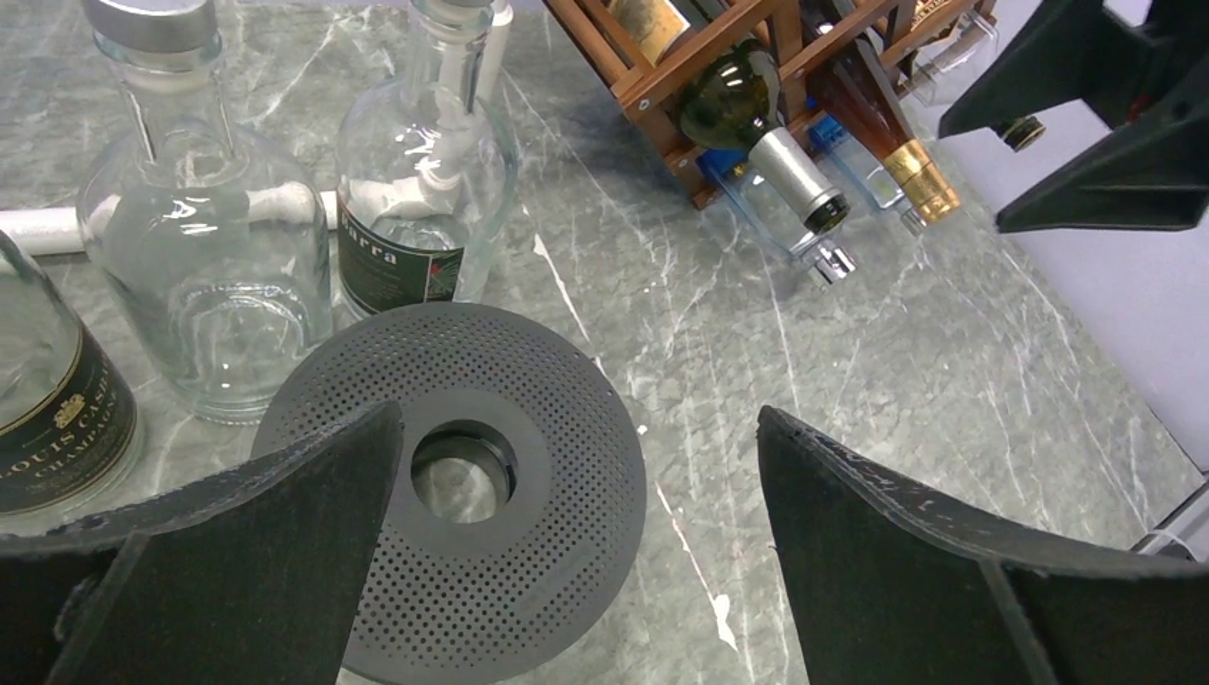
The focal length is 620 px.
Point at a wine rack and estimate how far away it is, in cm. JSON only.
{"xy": [640, 82], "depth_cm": 35.6}
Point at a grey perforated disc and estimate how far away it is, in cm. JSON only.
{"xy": [489, 591], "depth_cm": 29.2}
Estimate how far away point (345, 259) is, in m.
0.354
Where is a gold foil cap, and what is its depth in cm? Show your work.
Pixel: (908, 164)
Opposite edges: (898, 150), (946, 214)
Apparent size = √((946 - 898)² + (214 - 150)²) = 80 px
Physical size ≈ 6.1 cm
Depth = focal length · physical size / apparent size = 620 · 6.1 / 80 = 47.3 cm
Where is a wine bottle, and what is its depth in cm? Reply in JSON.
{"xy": [723, 107], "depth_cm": 38.8}
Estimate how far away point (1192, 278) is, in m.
0.654
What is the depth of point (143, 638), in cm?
6.7
